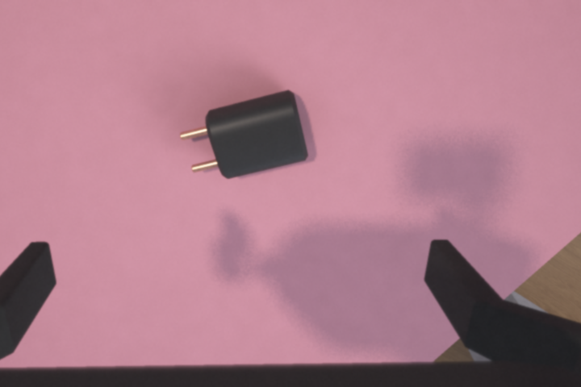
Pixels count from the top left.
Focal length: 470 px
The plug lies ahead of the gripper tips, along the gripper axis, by 11 centimetres.
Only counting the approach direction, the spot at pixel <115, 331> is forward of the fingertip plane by 14 centimetres.
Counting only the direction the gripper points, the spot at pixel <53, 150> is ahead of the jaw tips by 13 centimetres.
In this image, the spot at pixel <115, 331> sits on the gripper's left.
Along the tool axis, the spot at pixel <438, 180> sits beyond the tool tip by 13 centimetres.
